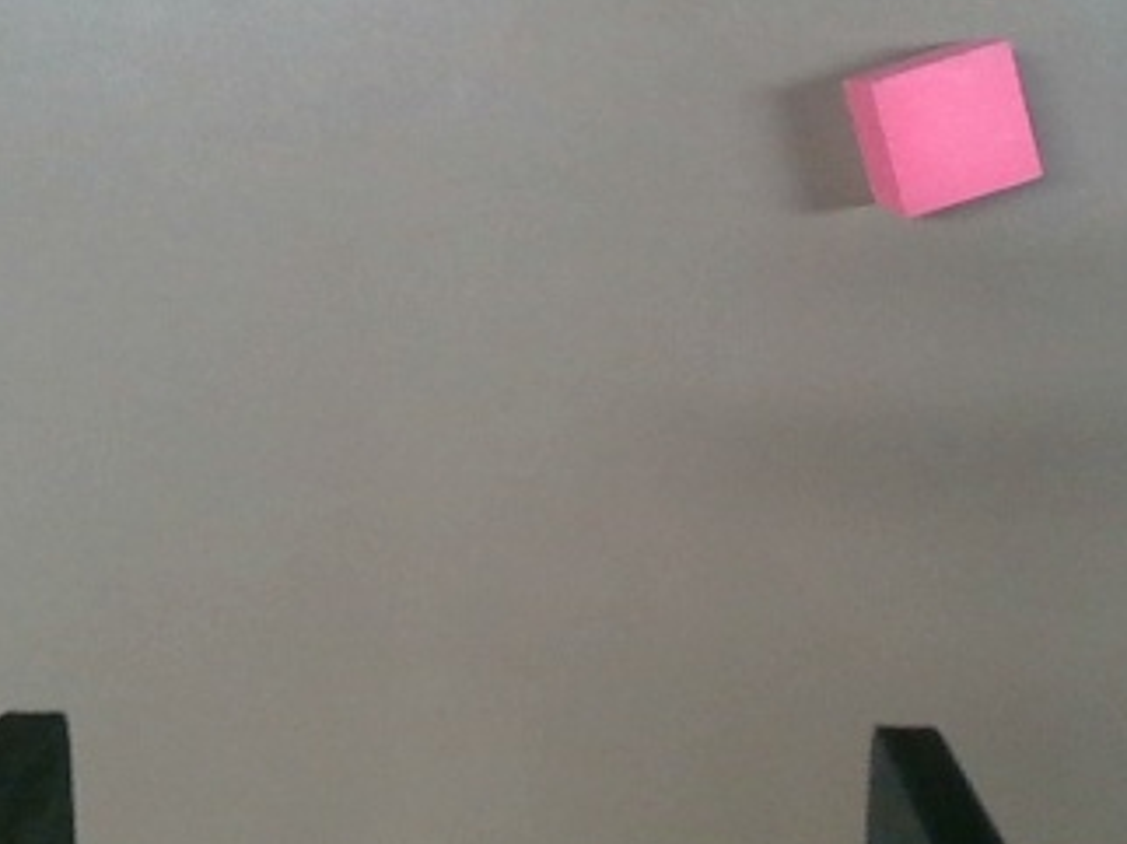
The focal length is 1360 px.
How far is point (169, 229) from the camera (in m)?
0.64
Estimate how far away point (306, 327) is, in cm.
64.4
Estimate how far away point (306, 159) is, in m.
0.63
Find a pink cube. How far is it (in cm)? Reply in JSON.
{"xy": [946, 134], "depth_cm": 56.4}
